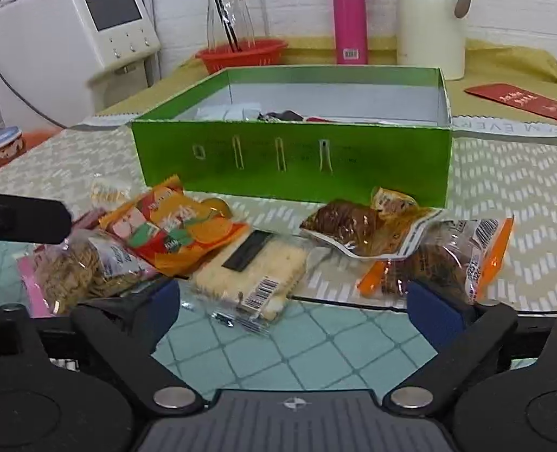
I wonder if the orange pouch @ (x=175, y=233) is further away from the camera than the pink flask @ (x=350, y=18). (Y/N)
N

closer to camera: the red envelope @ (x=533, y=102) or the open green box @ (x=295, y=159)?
It's the open green box.

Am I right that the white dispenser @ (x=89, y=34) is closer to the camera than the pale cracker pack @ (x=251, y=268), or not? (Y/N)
N

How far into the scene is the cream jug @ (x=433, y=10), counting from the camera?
Depth: 58.2 cm.

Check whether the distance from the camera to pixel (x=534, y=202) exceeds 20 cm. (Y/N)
Y

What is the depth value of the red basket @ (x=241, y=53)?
About 67.0 cm from the camera.

